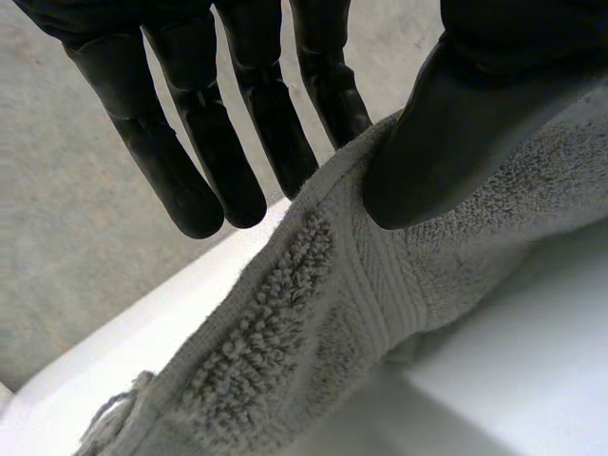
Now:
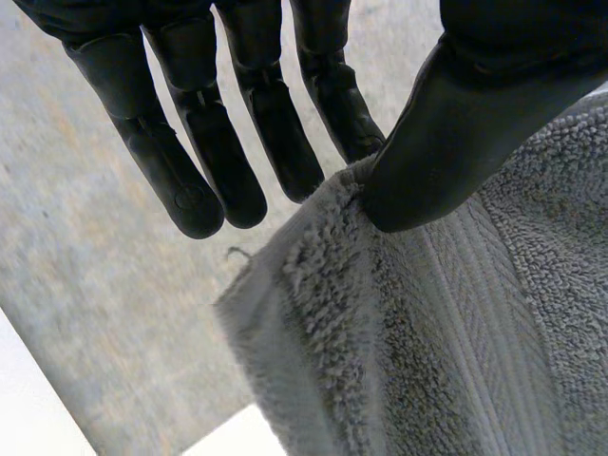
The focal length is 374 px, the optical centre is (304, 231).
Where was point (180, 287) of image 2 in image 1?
[49, 164]
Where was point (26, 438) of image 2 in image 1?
out of view
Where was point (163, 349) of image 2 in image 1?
[37, 236]
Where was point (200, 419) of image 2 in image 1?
[94, 310]
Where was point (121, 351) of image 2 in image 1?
out of view
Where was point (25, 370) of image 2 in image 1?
out of view
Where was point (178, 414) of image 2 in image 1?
[66, 306]
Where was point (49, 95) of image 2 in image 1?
out of view
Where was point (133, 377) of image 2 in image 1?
[2, 268]
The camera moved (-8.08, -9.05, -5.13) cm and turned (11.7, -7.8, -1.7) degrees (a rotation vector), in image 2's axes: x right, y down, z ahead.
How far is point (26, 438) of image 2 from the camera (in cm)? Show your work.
In image 1: out of view, so can't triangulate
Depth by eye ≈ 50.8 cm
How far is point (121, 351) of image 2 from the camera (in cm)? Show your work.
In image 1: out of view, so can't triangulate
Depth by eye ≈ 62.7 cm
